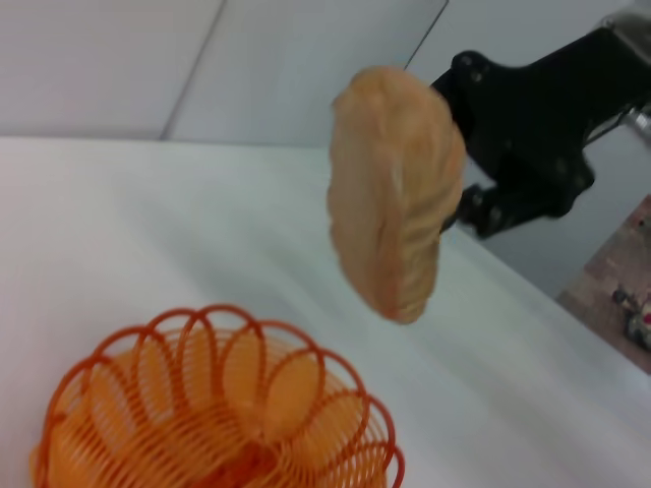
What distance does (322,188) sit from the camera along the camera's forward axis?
0.68m

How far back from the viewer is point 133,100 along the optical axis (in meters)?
0.50

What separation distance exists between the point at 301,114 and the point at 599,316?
2.43 meters

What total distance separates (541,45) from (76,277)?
0.63 meters

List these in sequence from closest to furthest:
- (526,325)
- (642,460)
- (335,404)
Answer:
(335,404) → (642,460) → (526,325)

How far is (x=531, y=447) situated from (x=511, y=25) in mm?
527

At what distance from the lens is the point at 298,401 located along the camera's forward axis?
1.036 ft

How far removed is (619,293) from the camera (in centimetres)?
324.1

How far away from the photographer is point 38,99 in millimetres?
435

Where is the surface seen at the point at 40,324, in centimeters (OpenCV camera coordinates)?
(-13.5, 3.8, 30.3)

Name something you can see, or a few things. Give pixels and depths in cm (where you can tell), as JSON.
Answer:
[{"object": "basket", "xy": [220, 411], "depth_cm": 29.3}, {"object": "bread", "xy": [394, 192]}]

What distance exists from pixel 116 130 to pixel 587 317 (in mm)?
2546

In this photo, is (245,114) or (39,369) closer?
(39,369)

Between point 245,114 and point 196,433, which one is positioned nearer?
point 196,433

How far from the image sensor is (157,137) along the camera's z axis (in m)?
0.55

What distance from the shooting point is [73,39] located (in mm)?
425

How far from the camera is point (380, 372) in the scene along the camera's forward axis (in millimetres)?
429

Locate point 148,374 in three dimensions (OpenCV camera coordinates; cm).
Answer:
(-7.3, 5.5, 26.6)
